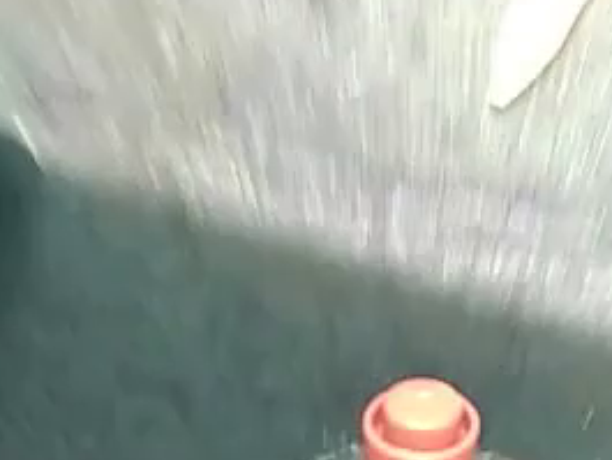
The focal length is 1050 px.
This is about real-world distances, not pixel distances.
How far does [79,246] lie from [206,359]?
0.131 feet

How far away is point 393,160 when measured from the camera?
0.820ft

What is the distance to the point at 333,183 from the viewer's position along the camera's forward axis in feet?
0.824

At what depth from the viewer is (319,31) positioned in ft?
0.832

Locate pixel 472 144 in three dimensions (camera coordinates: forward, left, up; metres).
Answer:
(0.248, -0.039, 0.020)

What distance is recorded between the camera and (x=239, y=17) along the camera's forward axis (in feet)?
0.840

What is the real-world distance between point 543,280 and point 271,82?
0.261 feet

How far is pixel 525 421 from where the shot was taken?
0.238 meters

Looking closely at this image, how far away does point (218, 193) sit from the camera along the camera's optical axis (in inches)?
10.00

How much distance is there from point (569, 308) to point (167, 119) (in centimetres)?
10.5

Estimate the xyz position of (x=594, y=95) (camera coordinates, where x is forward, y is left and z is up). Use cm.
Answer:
(24.4, -6.8, 3.2)

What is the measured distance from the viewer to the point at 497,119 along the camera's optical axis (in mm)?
247

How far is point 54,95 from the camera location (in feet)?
0.858

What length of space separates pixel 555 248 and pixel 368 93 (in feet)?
0.188

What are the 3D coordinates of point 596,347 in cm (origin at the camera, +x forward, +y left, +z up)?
(23.8, -6.8, -2.7)

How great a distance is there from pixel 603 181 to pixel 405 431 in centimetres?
13.6

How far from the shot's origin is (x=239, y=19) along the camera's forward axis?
256mm

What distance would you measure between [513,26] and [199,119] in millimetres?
77
